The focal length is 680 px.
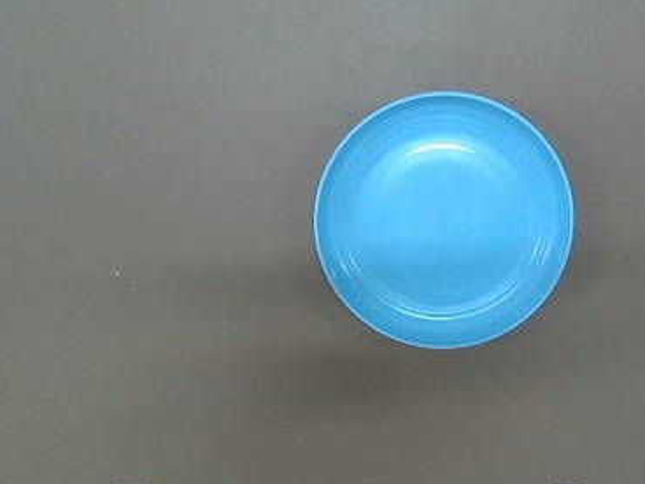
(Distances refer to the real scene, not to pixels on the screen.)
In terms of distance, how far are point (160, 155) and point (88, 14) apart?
0.385 ft

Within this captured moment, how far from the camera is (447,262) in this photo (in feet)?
1.75

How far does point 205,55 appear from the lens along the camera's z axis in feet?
1.75

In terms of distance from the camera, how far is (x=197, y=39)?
20.97 inches

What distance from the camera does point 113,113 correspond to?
21.62 inches

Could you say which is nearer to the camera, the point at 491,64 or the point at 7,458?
the point at 491,64

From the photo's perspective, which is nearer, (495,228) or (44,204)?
(495,228)

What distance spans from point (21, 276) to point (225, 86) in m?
0.23

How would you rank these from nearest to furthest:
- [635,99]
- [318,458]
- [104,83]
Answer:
1. [635,99]
2. [104,83]
3. [318,458]

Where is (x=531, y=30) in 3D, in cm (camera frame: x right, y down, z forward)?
(16.0, -16.2, 50.4)

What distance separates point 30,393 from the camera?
59.7cm

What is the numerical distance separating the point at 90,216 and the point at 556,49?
1.279ft

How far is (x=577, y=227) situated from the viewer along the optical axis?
1.724 feet

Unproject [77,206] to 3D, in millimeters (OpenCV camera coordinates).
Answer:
(-193, -29, 565)

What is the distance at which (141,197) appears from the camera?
0.56 metres

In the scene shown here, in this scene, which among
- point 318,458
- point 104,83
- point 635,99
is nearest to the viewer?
point 635,99

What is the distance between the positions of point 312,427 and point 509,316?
0.19 metres

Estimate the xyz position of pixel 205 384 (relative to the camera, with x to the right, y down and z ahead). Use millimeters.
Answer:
(-96, 119, 580)

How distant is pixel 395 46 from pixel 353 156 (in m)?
0.09

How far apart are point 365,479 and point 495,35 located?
0.38m

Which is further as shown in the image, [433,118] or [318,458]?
[318,458]

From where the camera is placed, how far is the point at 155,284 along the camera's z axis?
1.868ft

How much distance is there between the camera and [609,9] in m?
0.50
